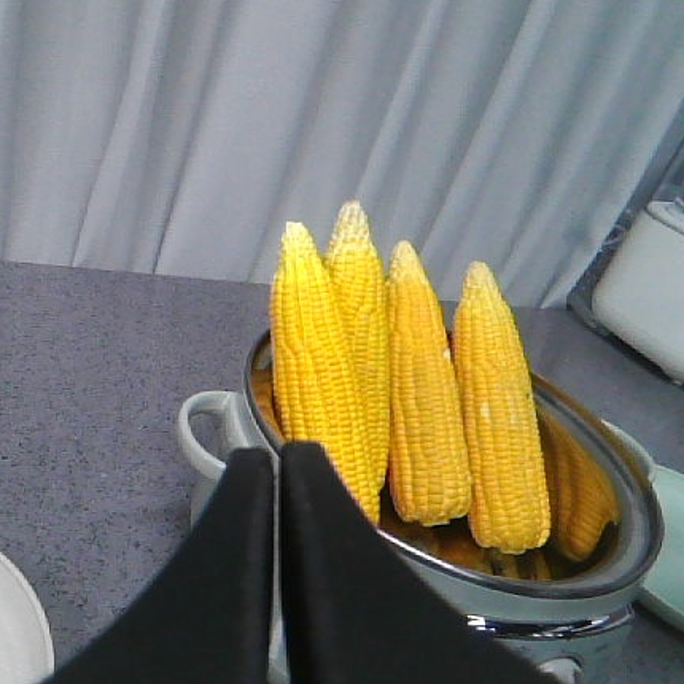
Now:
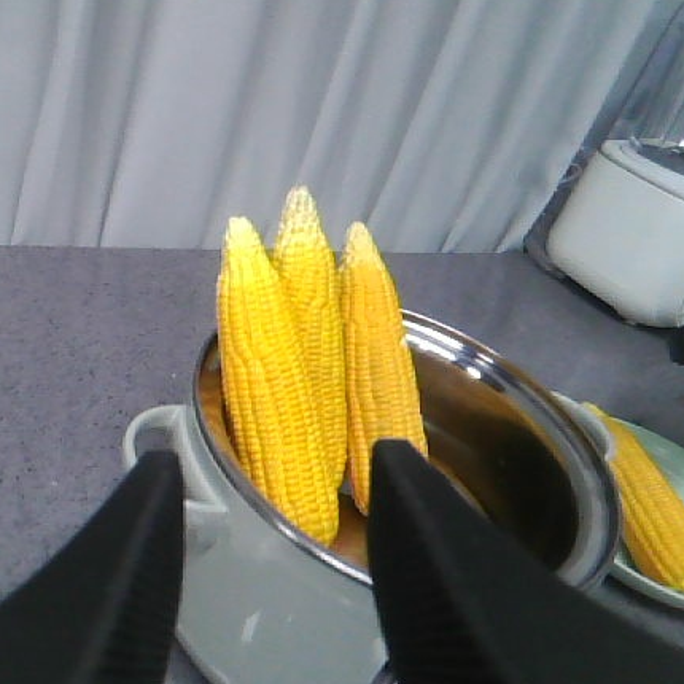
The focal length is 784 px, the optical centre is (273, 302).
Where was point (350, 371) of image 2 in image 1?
[394, 378]
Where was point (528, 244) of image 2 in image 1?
[573, 301]
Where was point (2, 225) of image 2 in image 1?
[66, 246]
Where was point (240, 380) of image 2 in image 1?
[290, 371]
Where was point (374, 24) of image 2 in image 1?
[427, 76]
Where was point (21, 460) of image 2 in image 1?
[73, 453]
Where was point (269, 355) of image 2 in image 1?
[319, 348]
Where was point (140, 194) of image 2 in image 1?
[197, 225]
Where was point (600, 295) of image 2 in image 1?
[645, 352]
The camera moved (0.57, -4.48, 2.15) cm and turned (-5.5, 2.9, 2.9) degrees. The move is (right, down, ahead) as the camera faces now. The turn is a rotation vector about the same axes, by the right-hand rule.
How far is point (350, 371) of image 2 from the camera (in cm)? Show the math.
Match in image 1: (394, 378)
Lens distortion: small
Corrected for the turn = (394, 378) rotated by (5.5, -2.9, -2.9) degrees = (355, 297)
Parallax in y = 297 - 371 = -74 px
Pixels from centre = 297 - 302 = -5 px
Depth = (focal length · move down - pixels from centre · move ahead) / parallax = (784 · (-4.48) - (-5) · 2.15) / (-74) = (-3512.32 - (-10.75)) / (-74) = -3501.57 / (-74) = 47.3 cm
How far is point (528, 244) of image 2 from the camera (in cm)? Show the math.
Match in image 1: (573, 301)
Lens distortion: small
Corrected for the turn = (573, 301) rotated by (5.5, -2.9, -2.9) degrees = (528, 212)
Parallax in y = 212 - 244 = -32 px
Pixels from centre = 212 - 302 = -90 px
Depth = (focal length · move down - pixels from centre · move ahead) / parallax = (784 · (-4.48) - (-90) · 2.15) / (-32) = (-3512.32 - (-193.5)) / (-32) = -3318.82 / (-32) = 103.7 cm
